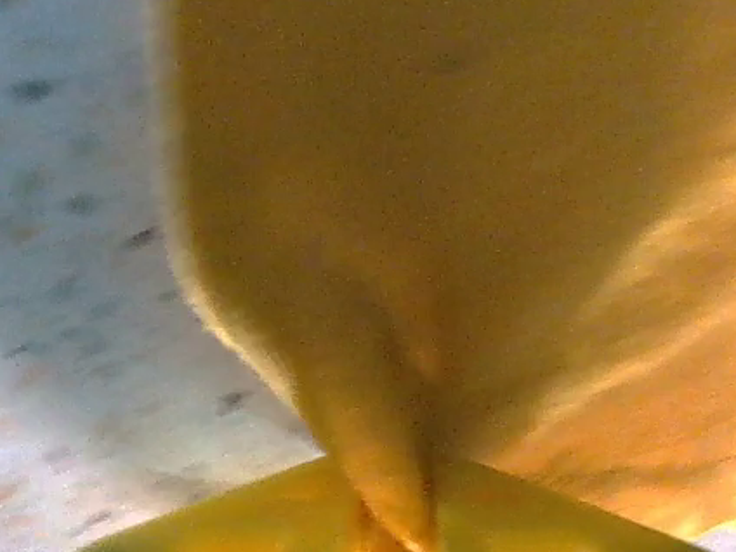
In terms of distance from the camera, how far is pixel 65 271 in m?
0.064

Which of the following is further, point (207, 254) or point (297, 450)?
point (297, 450)

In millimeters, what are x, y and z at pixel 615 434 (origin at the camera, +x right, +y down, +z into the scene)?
(36, 23, 98)

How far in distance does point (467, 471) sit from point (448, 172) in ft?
0.126

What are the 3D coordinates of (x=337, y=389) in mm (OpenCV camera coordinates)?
(-3, 12, 74)

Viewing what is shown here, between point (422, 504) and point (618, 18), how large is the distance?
0.059 meters

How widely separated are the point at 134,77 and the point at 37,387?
3.7 centimetres

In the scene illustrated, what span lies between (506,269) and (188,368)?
36mm

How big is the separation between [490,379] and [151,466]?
0.139ft

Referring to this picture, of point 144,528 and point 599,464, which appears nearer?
point 144,528

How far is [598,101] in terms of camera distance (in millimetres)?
64

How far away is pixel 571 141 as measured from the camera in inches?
2.60

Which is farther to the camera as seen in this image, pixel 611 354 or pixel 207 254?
pixel 611 354

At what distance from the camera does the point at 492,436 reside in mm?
88

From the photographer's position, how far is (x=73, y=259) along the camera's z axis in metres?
0.063

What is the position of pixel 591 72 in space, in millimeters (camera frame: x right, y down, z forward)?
(21, -19, 62)

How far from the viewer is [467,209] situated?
6.8cm

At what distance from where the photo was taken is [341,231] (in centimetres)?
6.5

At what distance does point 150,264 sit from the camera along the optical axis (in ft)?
0.215

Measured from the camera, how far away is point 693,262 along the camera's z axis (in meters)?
0.081

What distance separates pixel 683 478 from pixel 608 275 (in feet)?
0.168
